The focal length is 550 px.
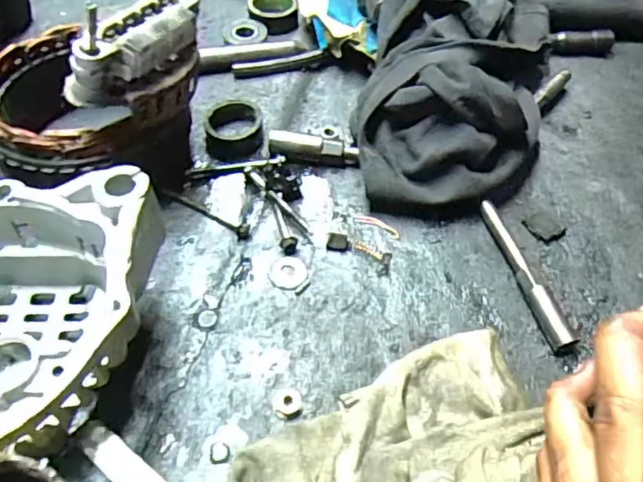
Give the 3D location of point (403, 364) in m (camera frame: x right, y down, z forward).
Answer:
(0.041, 0.061, 0.274)

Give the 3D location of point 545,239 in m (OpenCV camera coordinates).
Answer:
(0.140, -0.001, 0.342)

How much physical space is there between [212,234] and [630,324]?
0.741ft

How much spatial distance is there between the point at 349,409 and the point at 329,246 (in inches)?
4.04

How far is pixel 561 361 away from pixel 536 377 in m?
0.019

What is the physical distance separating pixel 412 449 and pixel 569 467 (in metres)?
0.078

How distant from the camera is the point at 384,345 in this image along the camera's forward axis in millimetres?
296

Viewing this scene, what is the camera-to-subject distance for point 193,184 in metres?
0.356

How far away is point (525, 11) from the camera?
1.382 ft

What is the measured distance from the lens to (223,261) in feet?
1.060

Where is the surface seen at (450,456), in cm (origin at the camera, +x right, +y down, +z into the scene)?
(5.9, 9.8, 25.3)

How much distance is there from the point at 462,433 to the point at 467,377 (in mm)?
28

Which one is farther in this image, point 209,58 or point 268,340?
point 209,58

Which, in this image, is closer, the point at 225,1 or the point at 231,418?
the point at 231,418

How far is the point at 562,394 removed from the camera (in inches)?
8.50

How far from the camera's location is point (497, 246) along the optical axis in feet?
1.113

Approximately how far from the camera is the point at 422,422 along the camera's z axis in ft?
0.872

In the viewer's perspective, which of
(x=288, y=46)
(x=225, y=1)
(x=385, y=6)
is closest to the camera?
(x=385, y=6)

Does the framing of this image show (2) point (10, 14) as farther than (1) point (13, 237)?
Yes

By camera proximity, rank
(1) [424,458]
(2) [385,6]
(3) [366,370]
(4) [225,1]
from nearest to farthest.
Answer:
1. (1) [424,458]
2. (3) [366,370]
3. (2) [385,6]
4. (4) [225,1]

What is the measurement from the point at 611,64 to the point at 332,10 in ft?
0.755

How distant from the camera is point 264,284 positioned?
31.3 cm

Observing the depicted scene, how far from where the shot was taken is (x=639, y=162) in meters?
0.378
